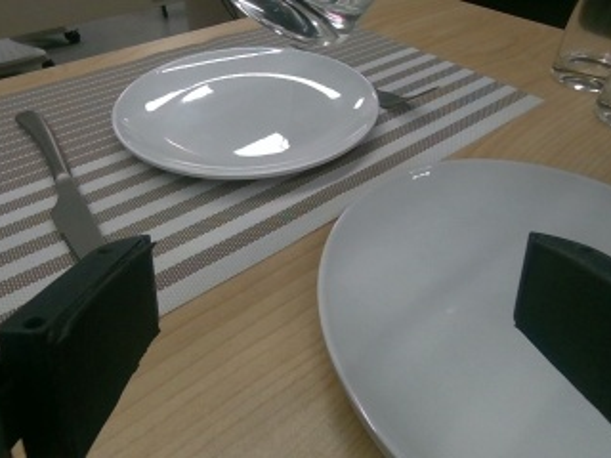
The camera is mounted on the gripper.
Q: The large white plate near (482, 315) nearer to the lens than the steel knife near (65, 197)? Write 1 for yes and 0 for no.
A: 1
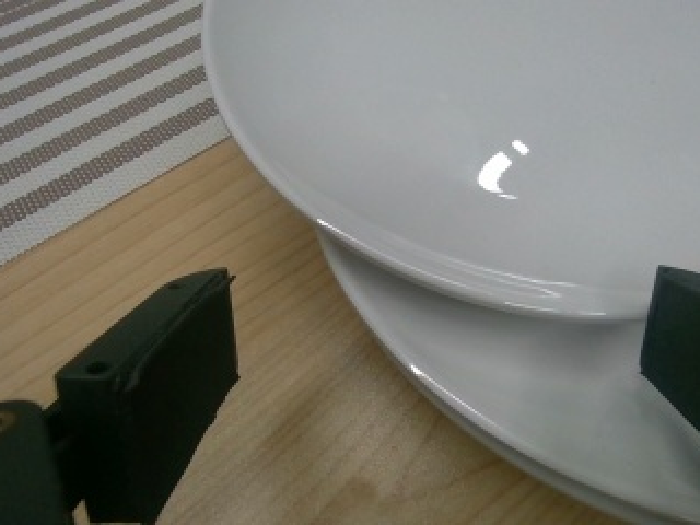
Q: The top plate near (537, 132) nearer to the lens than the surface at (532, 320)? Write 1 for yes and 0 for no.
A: 0
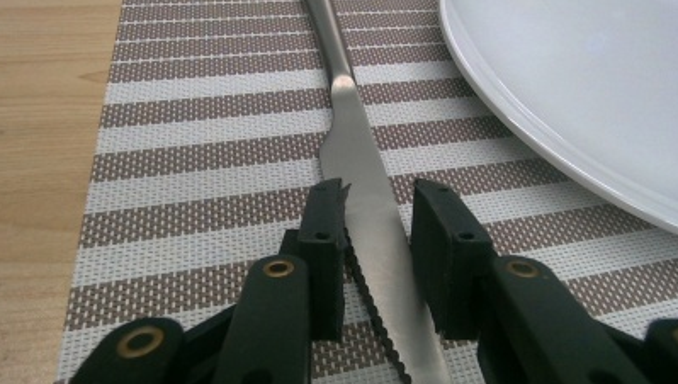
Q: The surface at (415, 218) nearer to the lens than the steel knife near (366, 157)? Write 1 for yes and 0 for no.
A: 1
